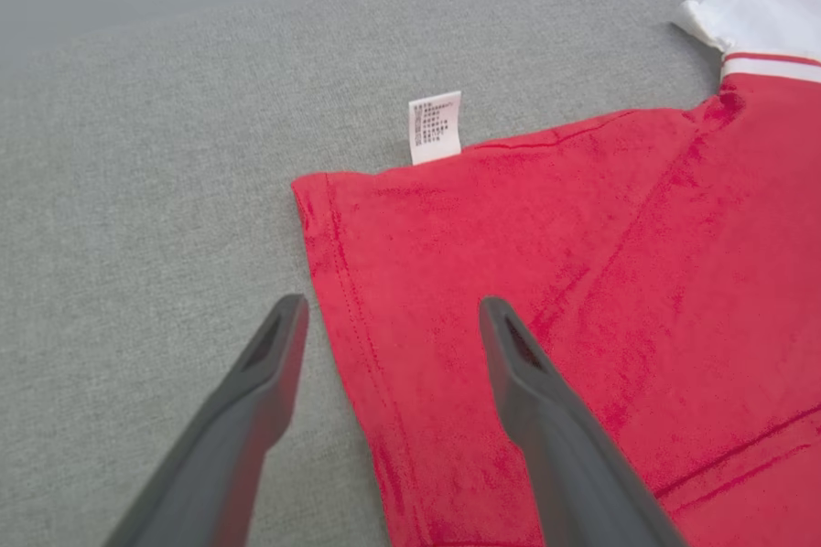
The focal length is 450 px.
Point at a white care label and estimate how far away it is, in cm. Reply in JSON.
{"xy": [435, 128], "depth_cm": 22.8}
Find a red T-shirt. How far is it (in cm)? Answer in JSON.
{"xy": [647, 282], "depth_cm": 20.9}
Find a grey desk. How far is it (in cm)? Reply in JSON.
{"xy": [52, 192], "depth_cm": 22.3}
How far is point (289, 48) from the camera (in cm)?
26.9
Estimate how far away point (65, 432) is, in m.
0.179
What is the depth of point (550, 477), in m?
0.068
